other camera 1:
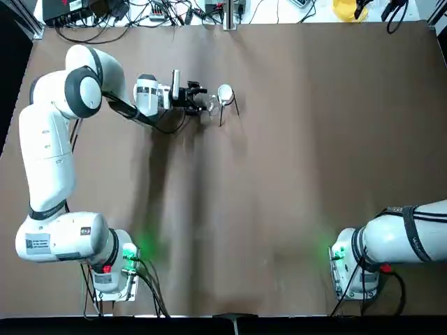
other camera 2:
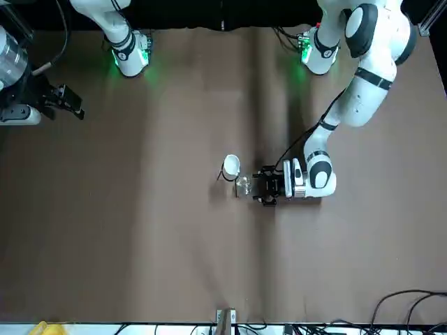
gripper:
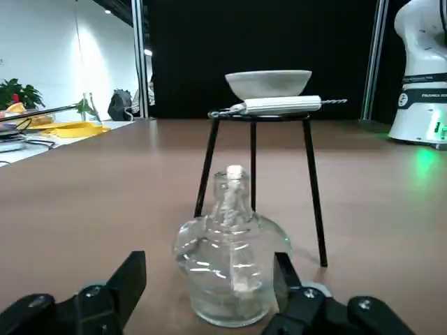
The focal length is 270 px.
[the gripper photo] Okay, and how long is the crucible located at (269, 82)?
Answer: 2 inches
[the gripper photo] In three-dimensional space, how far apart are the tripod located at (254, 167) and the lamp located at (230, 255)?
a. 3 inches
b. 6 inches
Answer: b.
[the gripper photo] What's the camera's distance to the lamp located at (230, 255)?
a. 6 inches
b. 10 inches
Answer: a.
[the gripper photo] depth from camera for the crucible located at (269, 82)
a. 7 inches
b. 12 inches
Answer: a.
